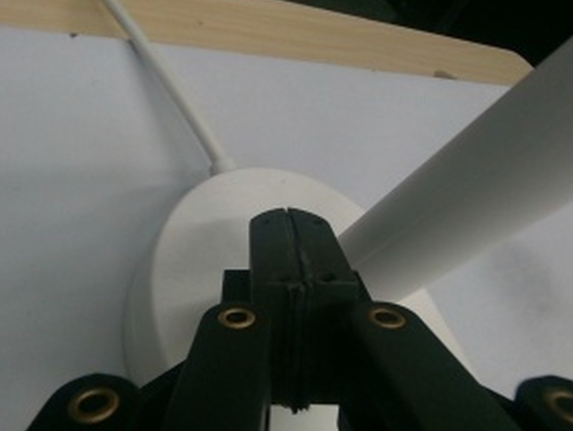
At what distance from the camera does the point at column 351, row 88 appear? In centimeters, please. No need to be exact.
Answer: 28 cm
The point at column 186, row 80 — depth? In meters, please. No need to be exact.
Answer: 0.20 m
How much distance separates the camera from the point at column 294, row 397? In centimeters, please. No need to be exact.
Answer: 8 cm
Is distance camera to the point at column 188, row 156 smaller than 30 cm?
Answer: Yes
